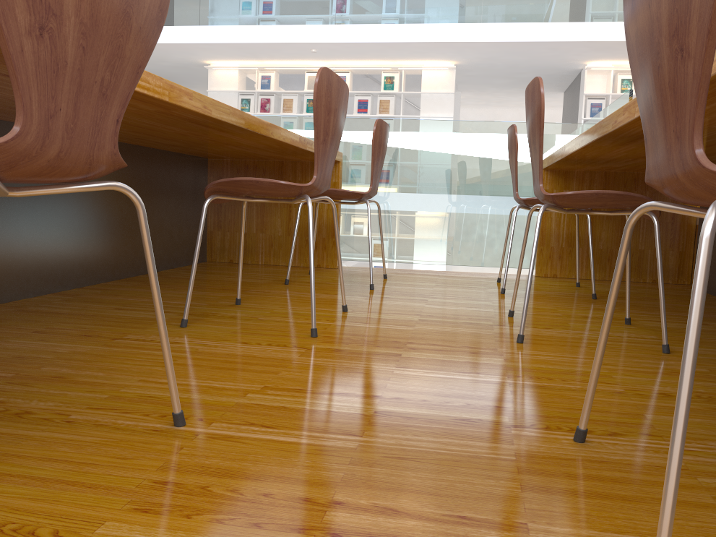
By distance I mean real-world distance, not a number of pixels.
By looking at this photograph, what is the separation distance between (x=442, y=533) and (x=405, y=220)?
111 inches

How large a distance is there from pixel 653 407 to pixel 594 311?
1.15m

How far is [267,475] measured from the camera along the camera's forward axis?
2.68 feet

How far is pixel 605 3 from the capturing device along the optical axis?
7.54 metres

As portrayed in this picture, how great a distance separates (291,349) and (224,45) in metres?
7.76

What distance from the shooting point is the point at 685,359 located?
58 centimetres

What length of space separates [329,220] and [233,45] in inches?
233

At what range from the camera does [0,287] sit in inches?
77.4

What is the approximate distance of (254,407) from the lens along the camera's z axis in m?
1.08

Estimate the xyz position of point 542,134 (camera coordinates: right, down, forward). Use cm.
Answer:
(48, -35, 167)

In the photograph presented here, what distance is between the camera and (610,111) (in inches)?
213

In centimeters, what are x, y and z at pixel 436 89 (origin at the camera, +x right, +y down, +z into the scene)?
(111, -252, 904)

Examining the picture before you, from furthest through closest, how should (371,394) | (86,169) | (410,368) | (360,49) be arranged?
(360,49) > (410,368) > (371,394) > (86,169)

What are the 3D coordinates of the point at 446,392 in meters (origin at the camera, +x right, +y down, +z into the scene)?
(0.17, 0.23, 1.20)

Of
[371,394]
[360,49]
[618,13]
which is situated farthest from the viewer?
[360,49]

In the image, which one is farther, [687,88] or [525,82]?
[525,82]

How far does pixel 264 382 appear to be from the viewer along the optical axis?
4.03ft

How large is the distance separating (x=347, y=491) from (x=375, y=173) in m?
2.04

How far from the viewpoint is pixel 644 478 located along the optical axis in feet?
2.78

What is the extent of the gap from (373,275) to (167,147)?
1112 mm

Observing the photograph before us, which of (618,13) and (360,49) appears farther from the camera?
(360,49)

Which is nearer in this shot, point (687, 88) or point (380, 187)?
point (687, 88)

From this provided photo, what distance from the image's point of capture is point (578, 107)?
361 inches
